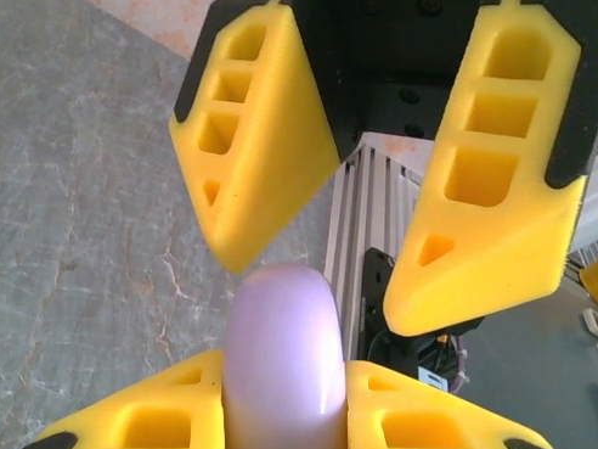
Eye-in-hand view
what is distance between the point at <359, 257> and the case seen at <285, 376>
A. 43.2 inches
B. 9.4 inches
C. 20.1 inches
C.
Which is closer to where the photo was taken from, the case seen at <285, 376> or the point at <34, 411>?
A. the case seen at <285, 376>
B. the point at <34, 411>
A.
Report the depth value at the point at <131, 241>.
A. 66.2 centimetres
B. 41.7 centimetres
B.
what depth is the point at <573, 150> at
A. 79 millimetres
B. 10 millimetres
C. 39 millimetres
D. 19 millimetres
A.
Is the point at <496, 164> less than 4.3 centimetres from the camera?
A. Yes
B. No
B.
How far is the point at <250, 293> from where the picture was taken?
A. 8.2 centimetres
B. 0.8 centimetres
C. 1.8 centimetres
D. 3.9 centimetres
A.
